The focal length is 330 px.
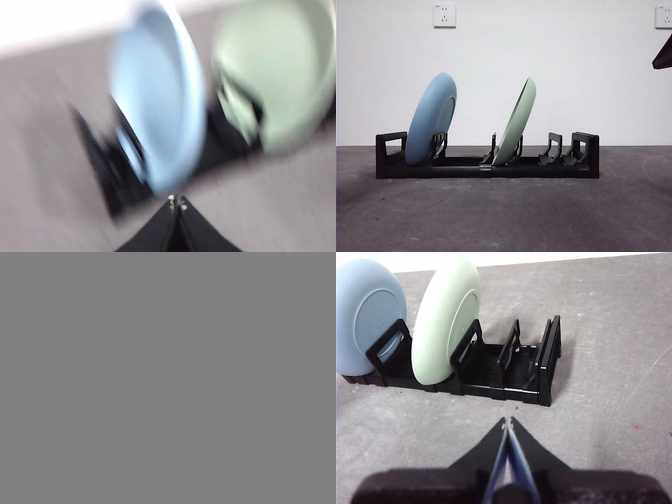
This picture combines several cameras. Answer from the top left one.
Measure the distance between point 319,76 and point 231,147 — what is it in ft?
0.48

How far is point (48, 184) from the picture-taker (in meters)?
0.45

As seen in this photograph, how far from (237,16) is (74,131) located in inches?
12.02

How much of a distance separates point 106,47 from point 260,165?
467mm

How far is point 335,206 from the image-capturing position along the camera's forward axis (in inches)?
15.13

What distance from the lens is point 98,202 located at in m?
0.42

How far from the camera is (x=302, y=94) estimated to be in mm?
398

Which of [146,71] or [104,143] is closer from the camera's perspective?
[146,71]

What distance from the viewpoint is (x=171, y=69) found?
15.29 inches

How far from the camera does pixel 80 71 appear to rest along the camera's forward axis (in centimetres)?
68.4

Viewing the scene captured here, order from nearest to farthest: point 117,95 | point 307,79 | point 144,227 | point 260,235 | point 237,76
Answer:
point 144,227
point 260,235
point 307,79
point 117,95
point 237,76

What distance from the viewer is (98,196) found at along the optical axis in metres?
0.43

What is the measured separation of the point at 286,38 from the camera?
44.0cm

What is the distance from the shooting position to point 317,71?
386 millimetres

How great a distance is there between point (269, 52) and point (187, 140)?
0.21 m

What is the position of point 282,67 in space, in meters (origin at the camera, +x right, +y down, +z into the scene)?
(0.153, -0.077, 0.446)

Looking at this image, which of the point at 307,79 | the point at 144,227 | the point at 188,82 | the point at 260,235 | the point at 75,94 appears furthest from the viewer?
the point at 75,94

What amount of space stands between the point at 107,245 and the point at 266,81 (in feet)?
0.99

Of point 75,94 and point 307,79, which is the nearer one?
point 307,79

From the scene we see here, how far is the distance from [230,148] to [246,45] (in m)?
0.15

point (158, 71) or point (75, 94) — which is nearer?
point (158, 71)

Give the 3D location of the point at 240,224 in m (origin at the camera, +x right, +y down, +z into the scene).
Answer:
(0.083, 0.113, 0.376)

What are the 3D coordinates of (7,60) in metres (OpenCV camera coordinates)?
(-0.348, -0.141, 0.745)
